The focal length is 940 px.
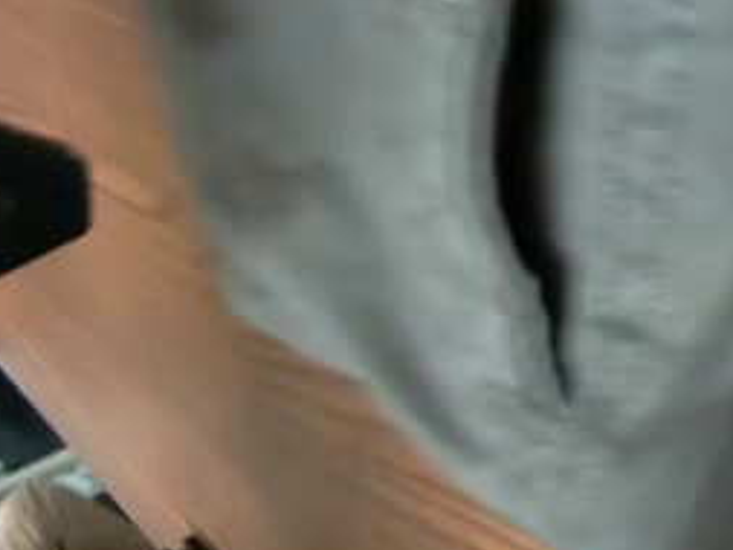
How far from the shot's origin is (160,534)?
53.8 centimetres

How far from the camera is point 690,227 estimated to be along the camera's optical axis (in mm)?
144

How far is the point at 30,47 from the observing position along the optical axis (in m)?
0.42

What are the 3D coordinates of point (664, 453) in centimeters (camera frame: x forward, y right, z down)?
(15.9, 5.2, 3.1)

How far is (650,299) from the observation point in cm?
15.3

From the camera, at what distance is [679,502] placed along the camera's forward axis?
0.523ft

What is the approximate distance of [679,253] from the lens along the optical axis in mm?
147

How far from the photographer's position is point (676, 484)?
6.26 inches

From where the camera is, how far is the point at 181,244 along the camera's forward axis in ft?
1.17

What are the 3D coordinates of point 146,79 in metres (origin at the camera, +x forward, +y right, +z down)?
(0.328, -0.072, -0.065)

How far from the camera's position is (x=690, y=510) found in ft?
0.52

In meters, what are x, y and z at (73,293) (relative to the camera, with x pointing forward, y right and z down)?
(0.501, -0.145, 0.010)
